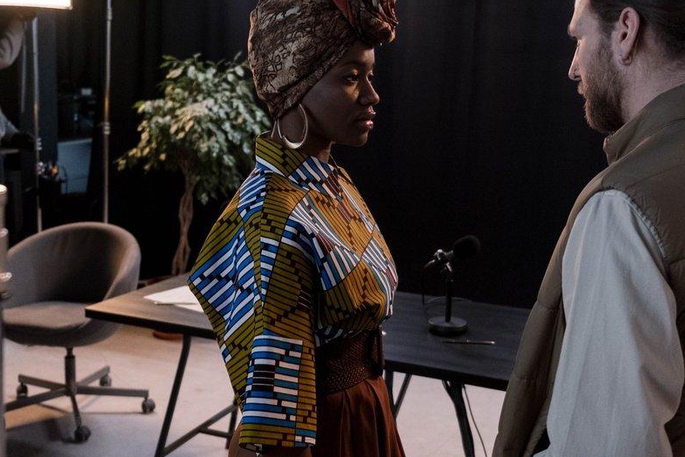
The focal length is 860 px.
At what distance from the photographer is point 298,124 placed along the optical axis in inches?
56.3

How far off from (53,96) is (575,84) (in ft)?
10.3

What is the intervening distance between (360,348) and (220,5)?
4.17m

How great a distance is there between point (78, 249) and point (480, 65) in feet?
7.44

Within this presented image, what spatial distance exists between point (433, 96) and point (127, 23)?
2127 mm

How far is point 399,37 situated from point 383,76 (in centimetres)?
23

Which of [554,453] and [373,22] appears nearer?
[554,453]

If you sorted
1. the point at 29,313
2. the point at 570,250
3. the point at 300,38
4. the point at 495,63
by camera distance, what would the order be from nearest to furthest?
the point at 570,250, the point at 300,38, the point at 29,313, the point at 495,63

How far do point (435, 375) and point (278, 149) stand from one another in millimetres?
1033

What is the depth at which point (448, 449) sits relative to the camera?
3553 millimetres

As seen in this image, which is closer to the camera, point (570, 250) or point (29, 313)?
point (570, 250)

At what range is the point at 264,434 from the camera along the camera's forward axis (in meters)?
1.21

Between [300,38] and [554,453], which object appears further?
[300,38]

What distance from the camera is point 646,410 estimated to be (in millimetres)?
1014

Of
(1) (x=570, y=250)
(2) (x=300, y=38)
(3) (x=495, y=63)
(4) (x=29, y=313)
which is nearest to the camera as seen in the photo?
(1) (x=570, y=250)

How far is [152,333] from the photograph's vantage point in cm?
498

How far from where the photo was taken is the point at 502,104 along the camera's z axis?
15.0 ft

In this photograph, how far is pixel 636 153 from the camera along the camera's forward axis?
3.52 ft

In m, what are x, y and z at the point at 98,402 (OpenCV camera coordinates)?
(-1.12, 0.80, 3.99)

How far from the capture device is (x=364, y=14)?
4.59 feet

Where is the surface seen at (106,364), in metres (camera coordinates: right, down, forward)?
(-1.22, 0.70, 4.48)

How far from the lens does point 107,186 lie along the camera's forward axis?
5.07 meters

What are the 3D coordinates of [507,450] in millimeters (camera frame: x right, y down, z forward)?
(222, 298, 1175)
